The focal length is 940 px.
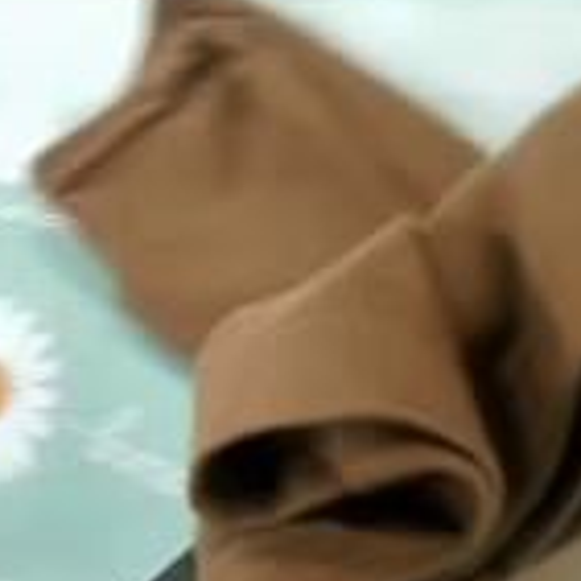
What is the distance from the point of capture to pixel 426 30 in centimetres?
47.9

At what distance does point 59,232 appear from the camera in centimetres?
59.0

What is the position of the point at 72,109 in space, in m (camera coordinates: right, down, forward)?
(-0.138, -0.114, 0.599)

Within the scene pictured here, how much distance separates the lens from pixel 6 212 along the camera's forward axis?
62.0 centimetres

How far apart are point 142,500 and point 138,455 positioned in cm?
2.6

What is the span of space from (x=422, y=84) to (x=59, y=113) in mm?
247

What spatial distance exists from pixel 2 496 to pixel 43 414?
6.4 cm

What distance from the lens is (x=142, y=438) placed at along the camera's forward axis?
1.757 ft

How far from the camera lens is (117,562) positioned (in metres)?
0.53

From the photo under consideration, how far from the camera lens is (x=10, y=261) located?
612mm

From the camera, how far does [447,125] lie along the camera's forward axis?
1.522 ft

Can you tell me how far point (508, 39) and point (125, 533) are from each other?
0.33 m

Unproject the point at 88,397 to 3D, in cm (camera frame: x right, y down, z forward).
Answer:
(-12.2, 6.5, 56.2)

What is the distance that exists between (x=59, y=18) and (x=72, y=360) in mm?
222

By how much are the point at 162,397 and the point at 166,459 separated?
3.5 centimetres

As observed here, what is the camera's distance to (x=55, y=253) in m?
0.59

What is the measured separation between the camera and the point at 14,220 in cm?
61.5

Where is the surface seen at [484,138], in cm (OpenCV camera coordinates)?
(8.9, -7.0, 45.4)
